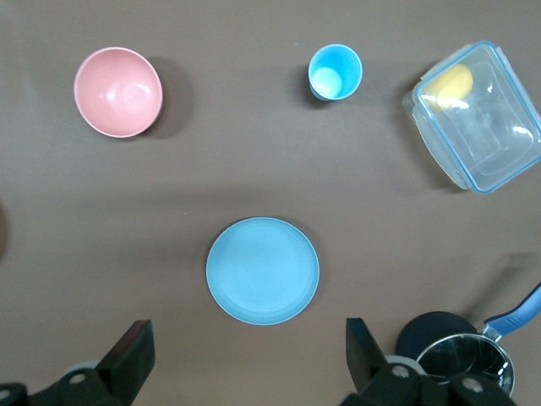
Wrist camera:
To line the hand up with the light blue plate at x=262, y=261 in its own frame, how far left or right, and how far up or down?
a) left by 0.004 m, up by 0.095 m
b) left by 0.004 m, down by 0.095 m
b
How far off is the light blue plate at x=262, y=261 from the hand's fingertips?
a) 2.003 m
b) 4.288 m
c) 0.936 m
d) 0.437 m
d
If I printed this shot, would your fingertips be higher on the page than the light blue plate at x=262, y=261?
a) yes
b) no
b
